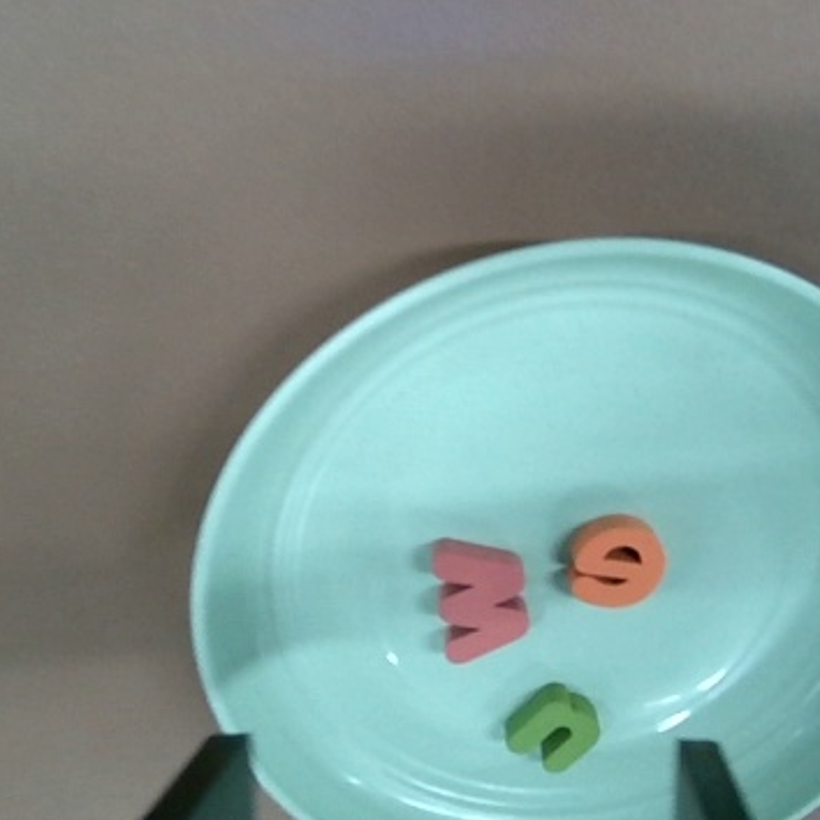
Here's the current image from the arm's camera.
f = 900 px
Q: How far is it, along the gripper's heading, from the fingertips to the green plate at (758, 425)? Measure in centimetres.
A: ~7.6 cm
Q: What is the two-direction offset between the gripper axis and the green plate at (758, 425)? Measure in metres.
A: 0.071 m to the right, 0.057 m up
